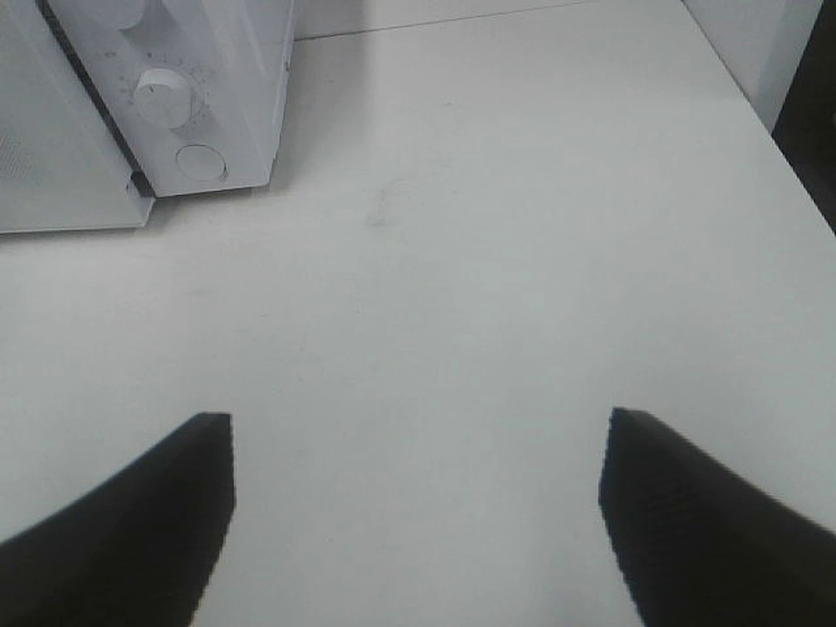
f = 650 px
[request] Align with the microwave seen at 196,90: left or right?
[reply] Left for the microwave seen at 196,90.
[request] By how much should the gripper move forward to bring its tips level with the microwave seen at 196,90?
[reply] Close to 14.4 in.
